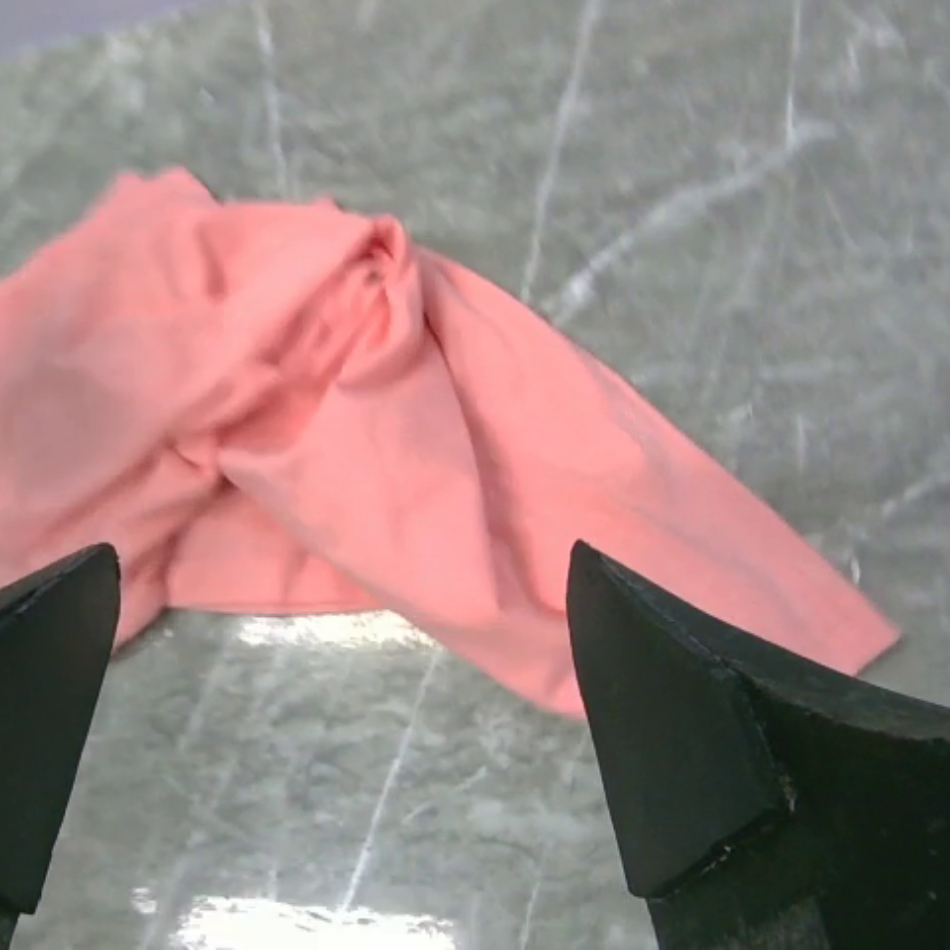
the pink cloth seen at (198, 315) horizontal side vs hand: left
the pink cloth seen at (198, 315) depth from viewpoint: 41.5cm
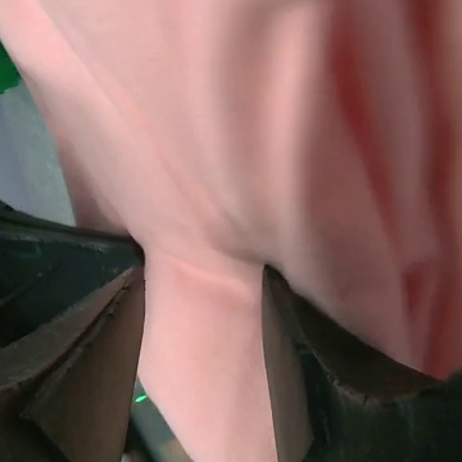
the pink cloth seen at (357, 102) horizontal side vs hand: right
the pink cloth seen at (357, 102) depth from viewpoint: 9.5cm
